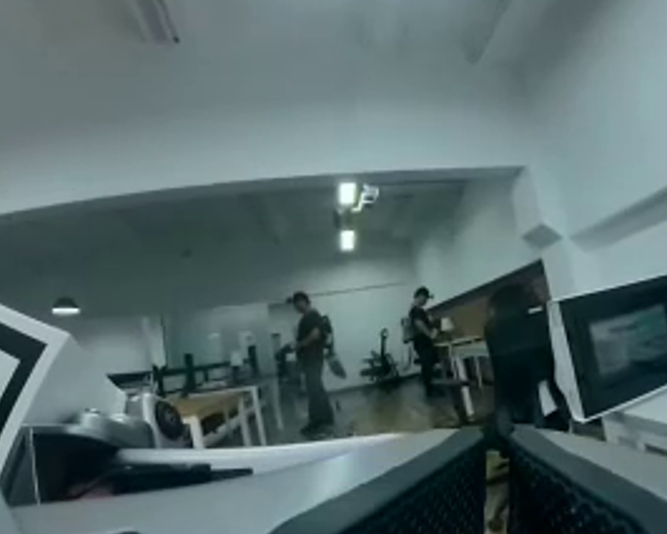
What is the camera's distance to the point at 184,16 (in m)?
2.560

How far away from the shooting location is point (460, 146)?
2.655 m

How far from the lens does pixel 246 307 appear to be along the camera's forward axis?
5174mm

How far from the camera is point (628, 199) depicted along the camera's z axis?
5.718 ft

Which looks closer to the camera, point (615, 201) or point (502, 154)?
point (615, 201)

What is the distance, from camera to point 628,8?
141.9 centimetres

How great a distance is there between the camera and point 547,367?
1.533 meters

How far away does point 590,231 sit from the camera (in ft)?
7.273

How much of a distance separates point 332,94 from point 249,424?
2.941 m

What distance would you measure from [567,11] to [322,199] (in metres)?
3.729

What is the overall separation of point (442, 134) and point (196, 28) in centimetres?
200.7

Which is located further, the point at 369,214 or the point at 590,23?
the point at 369,214

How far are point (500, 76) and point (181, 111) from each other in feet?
8.228

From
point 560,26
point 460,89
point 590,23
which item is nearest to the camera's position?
point 590,23

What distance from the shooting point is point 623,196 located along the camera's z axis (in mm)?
1780

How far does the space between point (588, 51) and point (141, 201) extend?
127.64 inches

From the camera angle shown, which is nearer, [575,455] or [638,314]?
[575,455]

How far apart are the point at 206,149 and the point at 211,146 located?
1.47 inches

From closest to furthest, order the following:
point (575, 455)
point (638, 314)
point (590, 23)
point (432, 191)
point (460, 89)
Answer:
point (575, 455), point (638, 314), point (590, 23), point (460, 89), point (432, 191)

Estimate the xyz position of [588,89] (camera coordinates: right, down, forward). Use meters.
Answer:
(1.570, -1.197, 1.925)

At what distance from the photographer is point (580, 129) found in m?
2.082

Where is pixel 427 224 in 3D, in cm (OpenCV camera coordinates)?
(123.1, -57.4, 502.3)

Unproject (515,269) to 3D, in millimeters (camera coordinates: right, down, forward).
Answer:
(1667, 39, 3274)
